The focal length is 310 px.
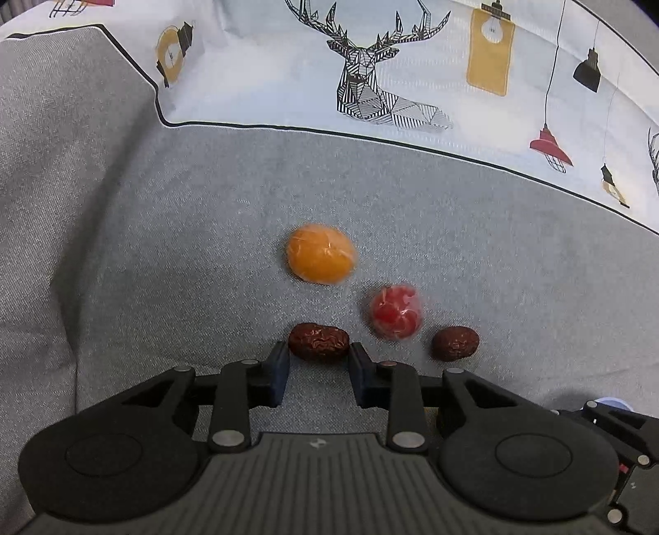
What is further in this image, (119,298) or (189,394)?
(119,298)

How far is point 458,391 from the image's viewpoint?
0.079 m

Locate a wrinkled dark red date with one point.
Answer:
(318, 342)

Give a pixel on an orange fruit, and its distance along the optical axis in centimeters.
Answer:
[321, 259], 17.5 centimeters

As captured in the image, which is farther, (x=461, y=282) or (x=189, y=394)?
(x=461, y=282)

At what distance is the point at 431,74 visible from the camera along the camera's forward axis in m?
0.279

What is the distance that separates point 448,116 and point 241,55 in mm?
244

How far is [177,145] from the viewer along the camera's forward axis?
23.2 centimetres

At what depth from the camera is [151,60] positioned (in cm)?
17.5

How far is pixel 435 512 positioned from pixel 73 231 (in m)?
0.214

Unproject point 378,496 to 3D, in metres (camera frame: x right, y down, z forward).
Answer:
(0.011, 0.040, 0.044)

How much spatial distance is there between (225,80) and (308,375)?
0.982ft

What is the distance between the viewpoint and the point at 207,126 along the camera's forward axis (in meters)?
0.246

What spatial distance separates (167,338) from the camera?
0.557ft

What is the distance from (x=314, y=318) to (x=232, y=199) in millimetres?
106

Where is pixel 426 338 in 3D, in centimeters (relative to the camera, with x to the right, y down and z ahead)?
(6.7, 4.0, 18.4)

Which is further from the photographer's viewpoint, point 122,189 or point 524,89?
point 524,89

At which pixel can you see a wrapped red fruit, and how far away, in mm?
(396, 312), 166 mm

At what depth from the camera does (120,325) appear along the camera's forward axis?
6.68 inches

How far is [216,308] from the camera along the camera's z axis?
0.181m
